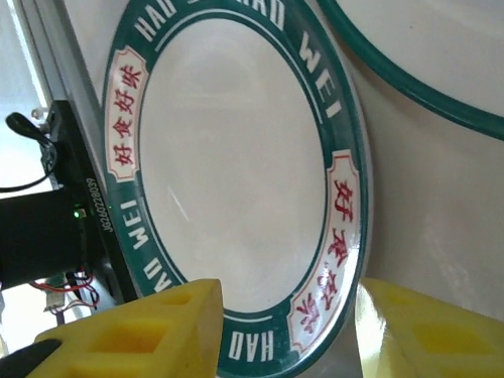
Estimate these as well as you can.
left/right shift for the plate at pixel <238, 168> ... 2.2 centimeters to the left
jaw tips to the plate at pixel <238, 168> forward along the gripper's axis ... 8.5 centimeters
